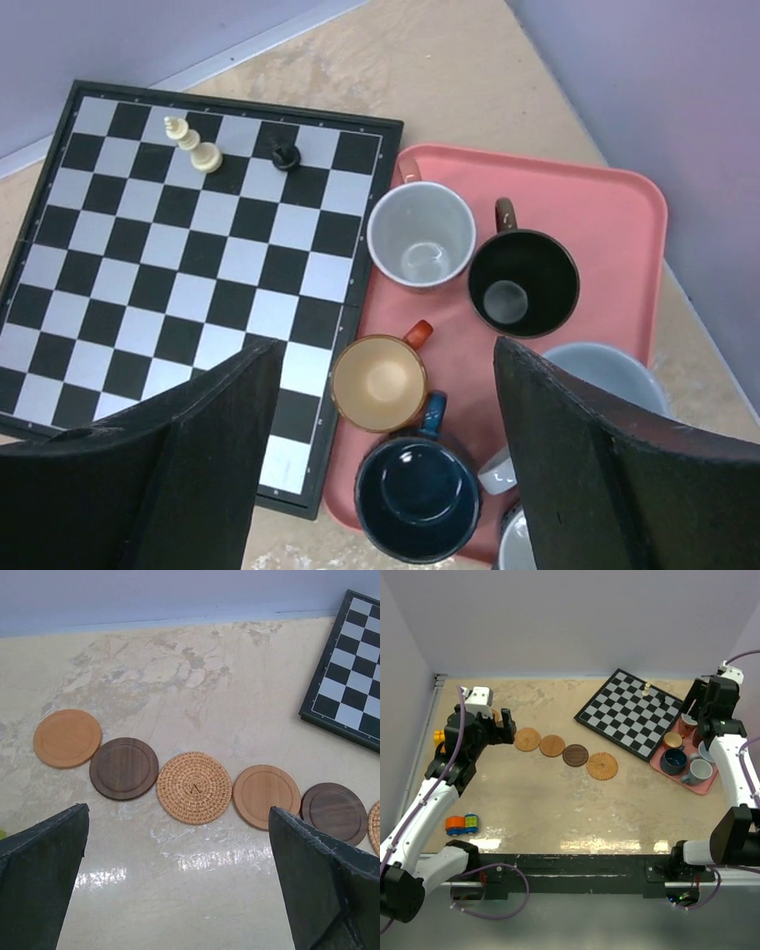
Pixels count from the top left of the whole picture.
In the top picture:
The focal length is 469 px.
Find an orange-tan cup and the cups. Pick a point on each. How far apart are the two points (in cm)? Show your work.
Orange-tan cup: pixel (380, 382), depth: about 32.1 cm
Cups: pixel (422, 233), depth: about 36.0 cm
Offset across the image: about 11.2 cm
Depth offset = 36.0 - 32.1 = 3.9 cm
Straight-line distance = sqrt(offset across the image^2 + depth offset^2) = sqrt(11.2^2 + 3.9^2) = 11.9 cm
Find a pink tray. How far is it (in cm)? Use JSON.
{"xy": [594, 202], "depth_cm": 37.1}
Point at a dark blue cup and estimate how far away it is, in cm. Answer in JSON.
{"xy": [418, 500], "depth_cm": 33.4}
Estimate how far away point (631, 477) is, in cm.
6.4
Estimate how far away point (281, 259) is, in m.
0.373
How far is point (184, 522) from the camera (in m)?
0.080
